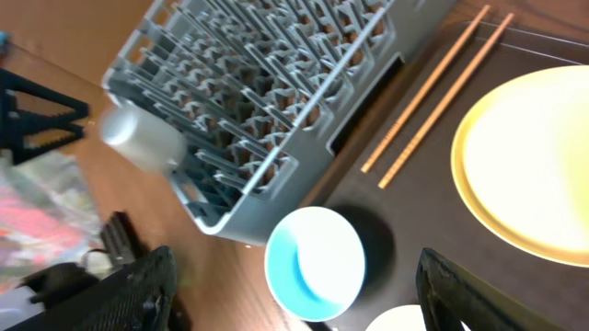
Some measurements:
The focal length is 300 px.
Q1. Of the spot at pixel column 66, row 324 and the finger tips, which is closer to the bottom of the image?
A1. The spot at pixel column 66, row 324.

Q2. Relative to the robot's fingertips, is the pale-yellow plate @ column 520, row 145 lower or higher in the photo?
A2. Higher.

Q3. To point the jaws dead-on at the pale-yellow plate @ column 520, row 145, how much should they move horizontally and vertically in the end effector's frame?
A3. Right 0.228m, then down 0.035m.

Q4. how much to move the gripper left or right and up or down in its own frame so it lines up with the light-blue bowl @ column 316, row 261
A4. Right 0.028m, then down 0.191m.

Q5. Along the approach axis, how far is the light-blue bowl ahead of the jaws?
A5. 0.213m.

